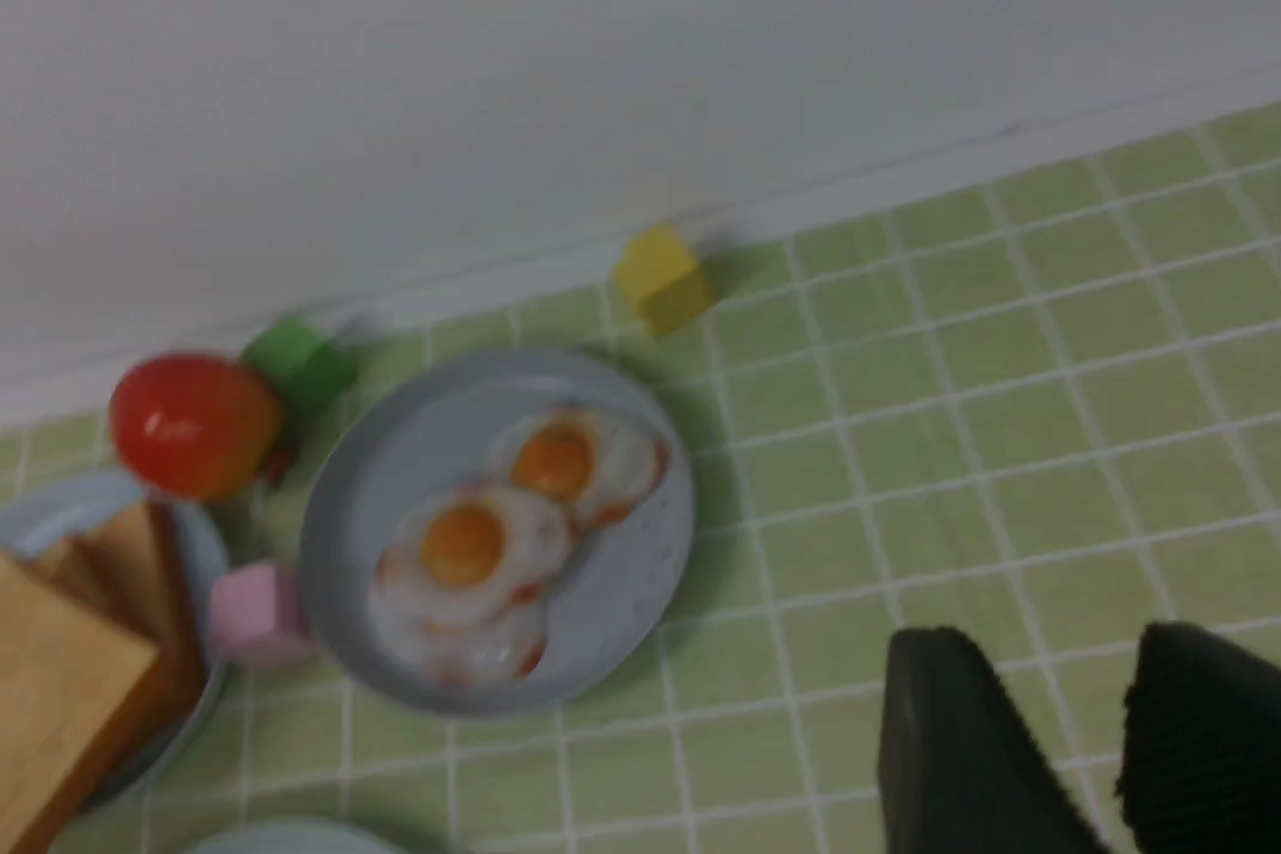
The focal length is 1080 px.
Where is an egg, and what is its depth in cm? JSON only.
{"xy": [574, 455], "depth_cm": 49.5}
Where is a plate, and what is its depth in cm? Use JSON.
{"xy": [415, 449], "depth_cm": 53.1}
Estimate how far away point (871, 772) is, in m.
0.406
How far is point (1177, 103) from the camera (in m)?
0.506
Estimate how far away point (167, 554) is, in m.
0.529
